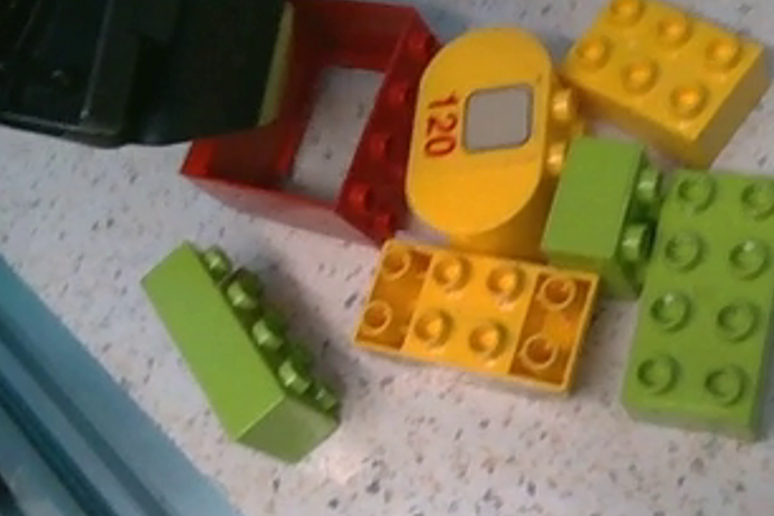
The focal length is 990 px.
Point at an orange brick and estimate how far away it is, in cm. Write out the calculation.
Pixel: (476, 314)
Opposite edges: (464, 369), (490, 255)
Size in the image = sqrt((490 - 464)^2 + (369 - 255)^2) = 117 px
True size ≈ 3.1 cm
Depth = focal length * true size / size in the image = 990 * 3.1 / 117 = 26.2 cm
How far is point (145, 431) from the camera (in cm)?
31.1
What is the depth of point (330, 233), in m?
0.305
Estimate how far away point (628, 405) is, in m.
0.242
